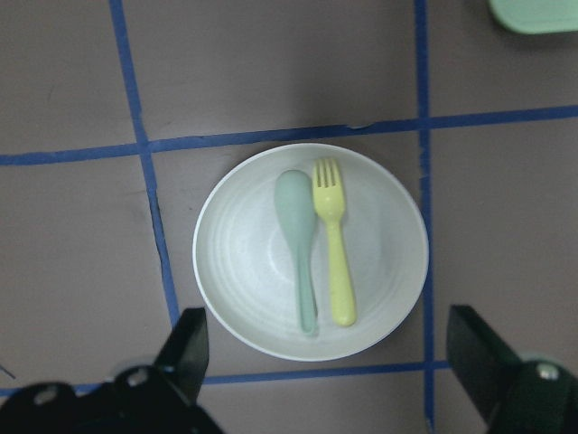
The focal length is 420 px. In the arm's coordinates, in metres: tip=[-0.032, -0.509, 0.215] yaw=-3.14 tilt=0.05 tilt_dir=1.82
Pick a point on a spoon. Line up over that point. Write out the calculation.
Spoon: pixel (293, 201)
Going straight down, the gripper lands at: (312, 201)
Offset right in the image ≈ -0.016 m
Offset up in the image ≈ -0.002 m
Image right, in the arm's axes = (cos(yaw), sin(yaw)) = (cos(-3.14), sin(-3.14)) = (-1.000, -0.002)
Image up, in the arm's axes = (-sin(yaw), cos(yaw)) = (0.002, -1.000)
Move = offset right * image right + offset up * image up = -0.016 * (-1.000, -0.002) + (-0.002) * (0.002, -1.000) = (0.016, 0.002) m
Goal = tip + move = (-0.032, -0.509) + (0.016, 0.002) = (-0.016, -0.507) m
Distance to move = sqrt(0.016^2 + 0.002^2) = 0.016 m
Lined up already (within 0.02 m)? 0.016 < 0.02, so yes
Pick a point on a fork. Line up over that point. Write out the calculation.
Fork: pixel (328, 189)
Going straight down, the gripper lands at: (312, 201)
Offset right in the image ≈ 0.013 m
Offset up in the image ≈ 0.010 m
Image right, in the arm's axes = (cos(yaw), sin(yaw)) = (cos(-3.14), sin(-3.14)) = (-1.000, -0.002)
Image up, in the arm's axes = (-sin(yaw), cos(yaw)) = (0.002, -1.000)
Move = offset right * image right + offset up * image up = 0.013 * (-1.000, -0.002) + 0.010 * (0.002, -1.000) = (-0.013, -0.010) m
Goal = tip + move = (-0.032, -0.509) + (-0.013, -0.010) = (-0.045, -0.519) m
Distance to move = sqrt((-0.013)^2 + (-0.010)^2) = 0.016 m
Lined up already (within 0.02 m)? 0.016 < 0.02, so yes
